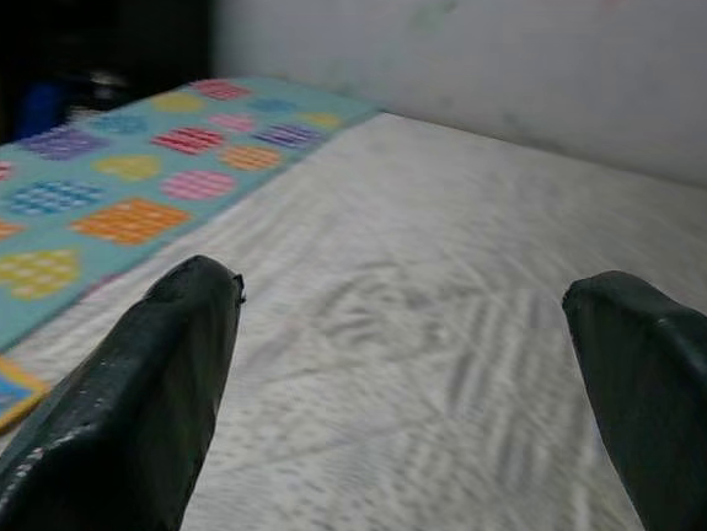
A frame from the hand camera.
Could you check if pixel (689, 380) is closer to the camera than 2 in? no
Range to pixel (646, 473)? ~3.0 in
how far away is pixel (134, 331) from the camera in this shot ~2.7 in
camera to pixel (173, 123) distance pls ~45.3 in
